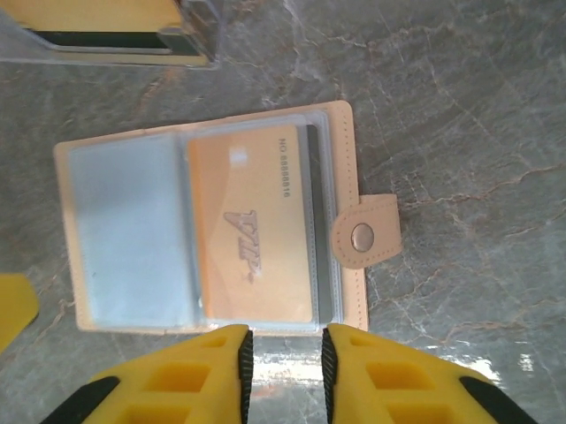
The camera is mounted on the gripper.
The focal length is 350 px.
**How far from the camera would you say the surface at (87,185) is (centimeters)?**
18.1 cm.

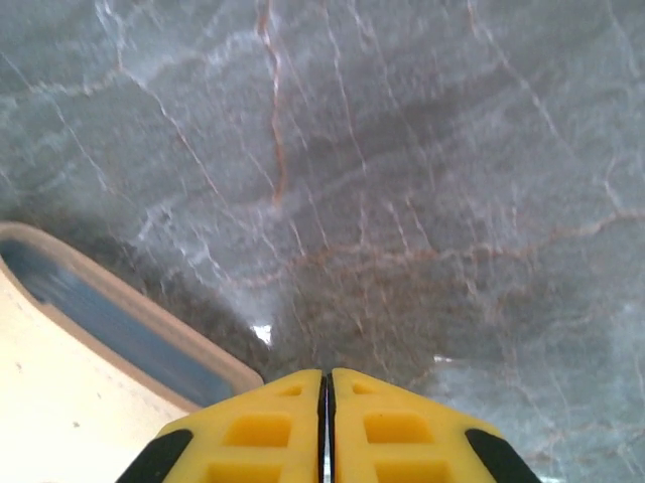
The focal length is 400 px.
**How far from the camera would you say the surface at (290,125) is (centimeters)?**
8.2 cm.

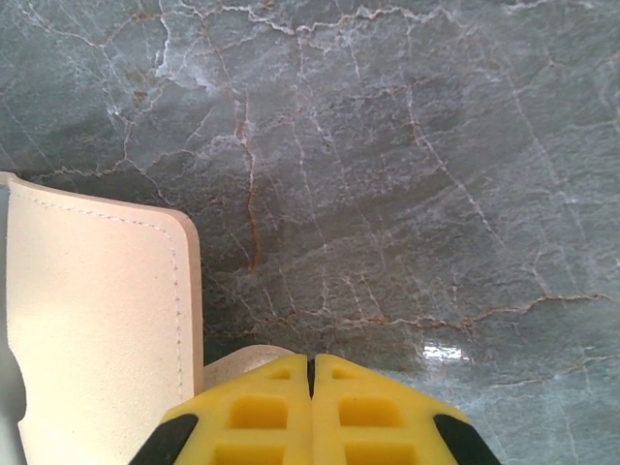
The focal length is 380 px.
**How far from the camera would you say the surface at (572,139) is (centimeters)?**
7.7 cm.

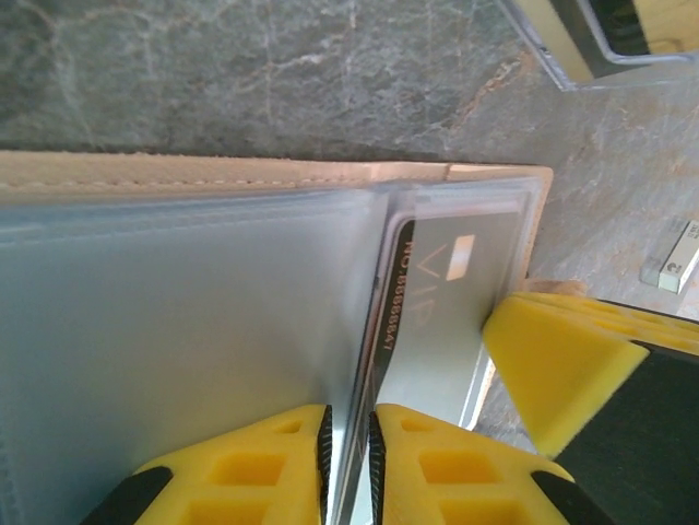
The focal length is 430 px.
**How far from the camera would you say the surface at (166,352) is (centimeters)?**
6.4 cm.

